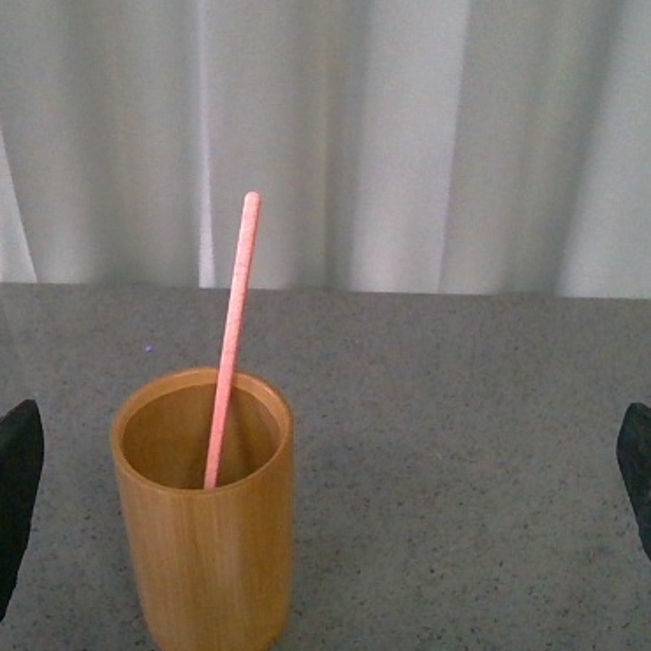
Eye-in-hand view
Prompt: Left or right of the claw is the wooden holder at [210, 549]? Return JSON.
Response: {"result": "left"}

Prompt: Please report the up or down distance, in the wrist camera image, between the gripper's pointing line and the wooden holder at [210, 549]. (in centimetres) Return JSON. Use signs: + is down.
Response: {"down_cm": 18.5}

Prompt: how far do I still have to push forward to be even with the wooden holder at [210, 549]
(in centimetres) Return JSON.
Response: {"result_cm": 12.1}

